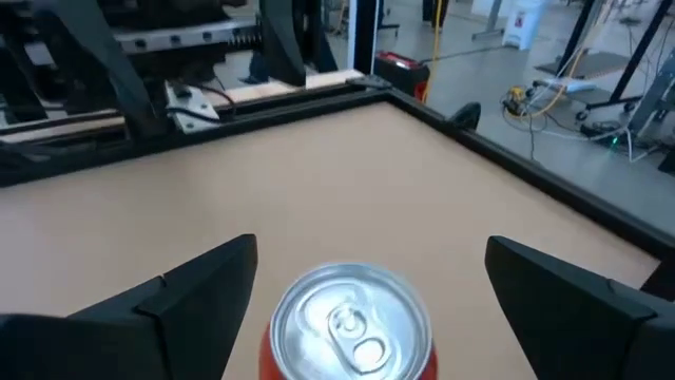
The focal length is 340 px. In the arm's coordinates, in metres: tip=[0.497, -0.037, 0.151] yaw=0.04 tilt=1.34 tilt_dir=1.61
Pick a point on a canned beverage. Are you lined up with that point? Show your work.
Canned beverage: at (348, 331)
Where the gripper would land, going straight down: (374, 283)
Error right in the picture ≈ -0.009 m
Error up in the picture ≈ -0.017 m
Picture right, in the arm's axes = (cos(yaw), sin(yaw)) = (cos(0.04), sin(0.04)) = (0.999, 0.040)
Picture up, in the arm's axes = (-sin(yaw), cos(yaw)) = (-0.040, 0.999)
Move = error right * picture right + error up * picture up = -0.009 * (0.999, 0.040) + (-0.017) * (-0.040, 0.999) = (-0.008, -0.017) m
New position = tip + move = (0.497, -0.037) + (-0.008, -0.017) = (0.489, -0.054) m
Distance to move = sqrt((-0.008)^2 + (-0.017)^2) = 0.019 m
Lined up (within 0.02 m)? 0.019 < 0.02, so yes
